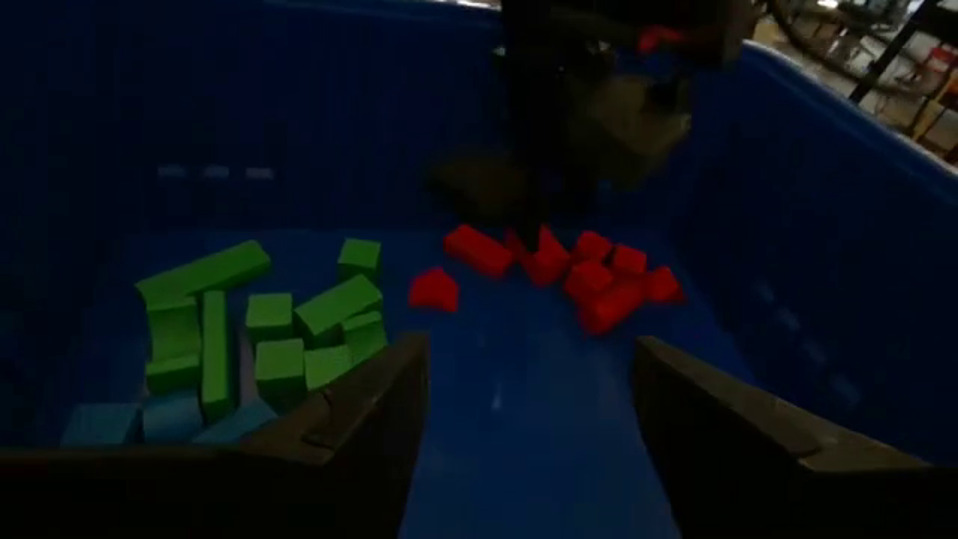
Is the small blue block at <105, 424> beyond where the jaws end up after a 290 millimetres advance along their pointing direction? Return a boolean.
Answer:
false
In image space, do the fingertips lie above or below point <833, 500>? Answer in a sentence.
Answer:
The fingertips appear above point <833, 500> in the camera image.
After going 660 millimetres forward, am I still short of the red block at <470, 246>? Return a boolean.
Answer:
false
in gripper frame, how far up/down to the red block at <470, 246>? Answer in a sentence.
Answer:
The up/down offset of the red block at <470, 246> from the tool axis, in the gripper frame, is 80 millimetres down.
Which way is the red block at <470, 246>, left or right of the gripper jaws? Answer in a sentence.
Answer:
Aligning the TCP with the red block at <470, 246> requires a shift to the left.
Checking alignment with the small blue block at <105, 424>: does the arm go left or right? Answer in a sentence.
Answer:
To bring the tool in line with the small blue block at <105, 424>, nudge it left.
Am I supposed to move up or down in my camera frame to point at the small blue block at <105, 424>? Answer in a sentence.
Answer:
In image space, the end effector points at the small blue block at <105, 424> after moving down.
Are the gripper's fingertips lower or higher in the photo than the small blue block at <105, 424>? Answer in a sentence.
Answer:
In the photo, the gripper's fingertips appear higher than the small blue block at <105, 424>.
